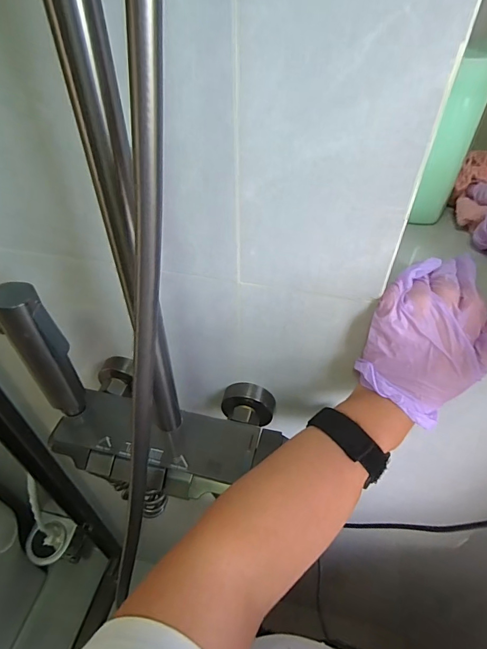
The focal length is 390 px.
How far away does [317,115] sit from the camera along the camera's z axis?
0.754ft

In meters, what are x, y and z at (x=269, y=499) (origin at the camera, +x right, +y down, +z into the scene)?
(0.018, 0.122, 0.264)

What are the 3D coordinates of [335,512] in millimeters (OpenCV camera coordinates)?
(68, 140, 282)

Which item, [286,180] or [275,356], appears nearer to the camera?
[286,180]

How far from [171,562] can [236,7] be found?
1.051 ft

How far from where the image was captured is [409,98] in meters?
0.215

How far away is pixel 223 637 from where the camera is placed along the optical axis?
0.217 m

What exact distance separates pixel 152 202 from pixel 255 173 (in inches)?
3.84

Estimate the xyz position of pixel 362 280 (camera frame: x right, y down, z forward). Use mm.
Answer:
(90, -32, 297)

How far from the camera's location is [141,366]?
0.245m

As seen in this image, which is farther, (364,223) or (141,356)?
(364,223)

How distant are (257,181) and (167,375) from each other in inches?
6.93

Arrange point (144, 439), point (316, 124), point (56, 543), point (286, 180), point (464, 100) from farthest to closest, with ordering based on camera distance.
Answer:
point (56, 543) > point (464, 100) > point (144, 439) > point (286, 180) > point (316, 124)

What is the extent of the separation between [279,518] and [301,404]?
18.1cm

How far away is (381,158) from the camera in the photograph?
0.237 metres

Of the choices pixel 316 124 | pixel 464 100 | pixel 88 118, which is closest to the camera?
pixel 88 118

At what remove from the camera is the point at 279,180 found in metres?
0.262

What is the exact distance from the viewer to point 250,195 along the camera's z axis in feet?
0.895

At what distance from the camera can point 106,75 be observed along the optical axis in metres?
0.187

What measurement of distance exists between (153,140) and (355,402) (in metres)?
0.254

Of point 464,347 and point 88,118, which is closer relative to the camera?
point 88,118

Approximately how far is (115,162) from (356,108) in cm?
13.6

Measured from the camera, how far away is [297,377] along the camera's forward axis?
1.311 ft
